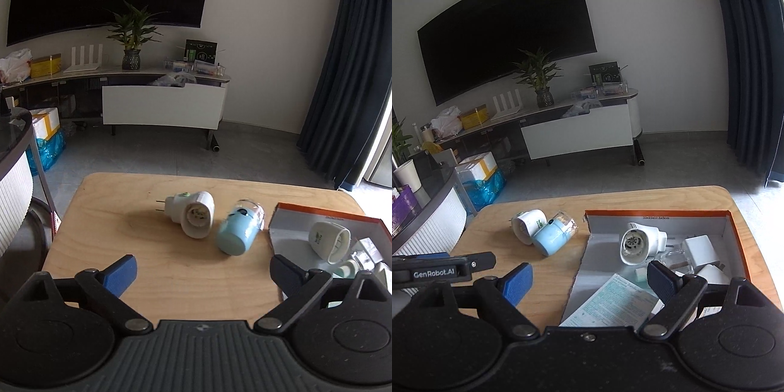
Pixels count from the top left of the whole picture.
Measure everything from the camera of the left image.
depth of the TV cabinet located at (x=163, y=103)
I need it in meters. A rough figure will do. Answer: Its depth is about 1.04 meters.
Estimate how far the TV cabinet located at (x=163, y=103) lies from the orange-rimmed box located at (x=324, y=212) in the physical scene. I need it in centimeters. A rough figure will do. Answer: Close to 95 centimeters.
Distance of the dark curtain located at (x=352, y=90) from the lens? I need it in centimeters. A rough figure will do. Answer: Its depth is about 97 centimeters.
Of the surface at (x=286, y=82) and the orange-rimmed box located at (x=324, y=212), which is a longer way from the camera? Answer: It's the surface at (x=286, y=82).
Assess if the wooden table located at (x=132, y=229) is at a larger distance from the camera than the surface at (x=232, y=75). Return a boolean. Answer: False
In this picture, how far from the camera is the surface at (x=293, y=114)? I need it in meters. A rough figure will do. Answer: 1.55 meters, roughly.
